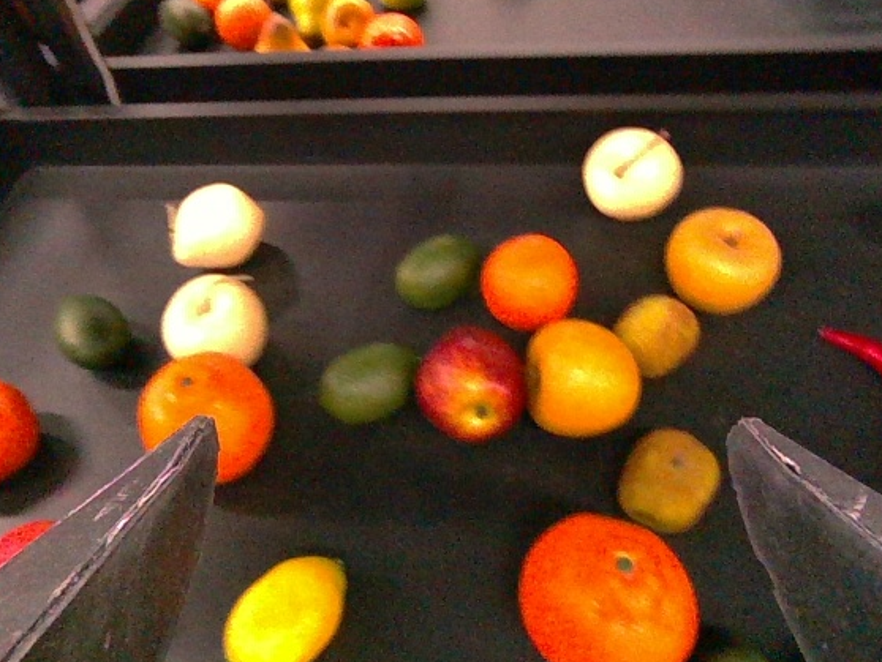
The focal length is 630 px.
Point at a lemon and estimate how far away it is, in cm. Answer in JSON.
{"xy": [285, 612], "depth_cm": 37.6}
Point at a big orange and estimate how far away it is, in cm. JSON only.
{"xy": [606, 598], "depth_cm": 33.2}
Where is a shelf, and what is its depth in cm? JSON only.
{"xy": [416, 520], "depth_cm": 45.0}
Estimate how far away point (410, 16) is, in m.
1.001
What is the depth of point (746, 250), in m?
0.503
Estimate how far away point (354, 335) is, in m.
0.561
